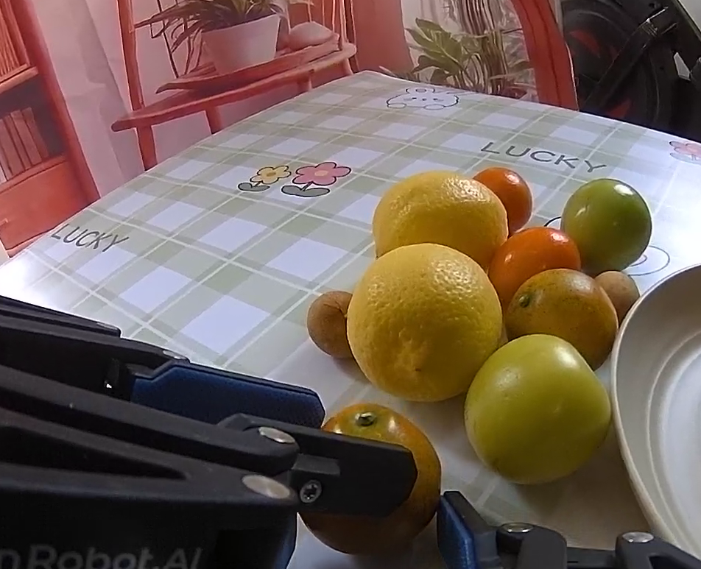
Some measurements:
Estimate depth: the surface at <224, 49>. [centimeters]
85.3 centimeters
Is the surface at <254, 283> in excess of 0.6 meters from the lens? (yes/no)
no
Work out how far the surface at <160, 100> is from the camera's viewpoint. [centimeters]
83.9 centimeters
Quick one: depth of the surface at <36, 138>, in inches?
30.5 inches
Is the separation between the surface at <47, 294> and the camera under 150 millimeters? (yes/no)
no
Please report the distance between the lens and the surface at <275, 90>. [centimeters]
93.7 centimeters
